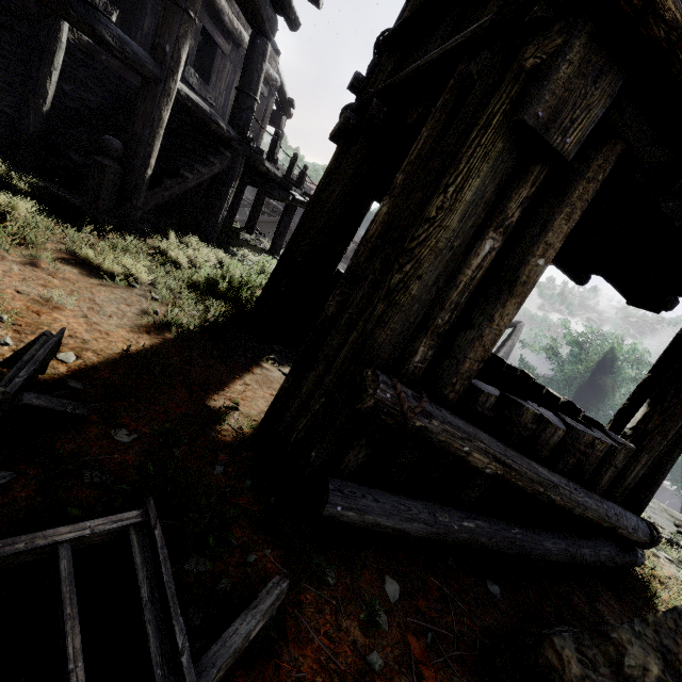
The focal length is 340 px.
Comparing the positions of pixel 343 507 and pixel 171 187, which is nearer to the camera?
pixel 343 507

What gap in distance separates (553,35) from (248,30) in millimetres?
10960

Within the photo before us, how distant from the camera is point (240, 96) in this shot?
691 centimetres

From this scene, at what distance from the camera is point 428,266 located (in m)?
1.78

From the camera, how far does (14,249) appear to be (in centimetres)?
327

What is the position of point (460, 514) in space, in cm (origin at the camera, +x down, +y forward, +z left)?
(116, 229, -80)

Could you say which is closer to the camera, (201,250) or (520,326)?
(201,250)

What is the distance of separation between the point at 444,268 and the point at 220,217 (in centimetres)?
718

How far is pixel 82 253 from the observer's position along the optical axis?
3744 millimetres

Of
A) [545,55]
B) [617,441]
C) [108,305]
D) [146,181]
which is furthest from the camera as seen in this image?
[146,181]

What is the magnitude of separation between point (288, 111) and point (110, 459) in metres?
14.8

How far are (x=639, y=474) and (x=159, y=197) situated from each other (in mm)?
7554

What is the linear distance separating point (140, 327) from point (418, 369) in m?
2.56

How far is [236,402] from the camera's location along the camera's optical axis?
2713mm

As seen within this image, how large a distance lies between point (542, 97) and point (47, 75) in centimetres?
751

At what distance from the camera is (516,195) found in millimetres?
1748

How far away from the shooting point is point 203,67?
868 centimetres

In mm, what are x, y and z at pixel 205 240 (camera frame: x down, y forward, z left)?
(-2271, 7691, 3065)

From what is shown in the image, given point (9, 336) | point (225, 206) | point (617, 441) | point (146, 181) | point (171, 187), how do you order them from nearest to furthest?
point (9, 336) < point (617, 441) < point (146, 181) < point (171, 187) < point (225, 206)

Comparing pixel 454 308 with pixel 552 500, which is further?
pixel 552 500

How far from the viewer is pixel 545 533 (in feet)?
8.65

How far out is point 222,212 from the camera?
7680 millimetres

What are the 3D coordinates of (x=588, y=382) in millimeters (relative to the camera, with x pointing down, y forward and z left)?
(3508, 29156, -21184)
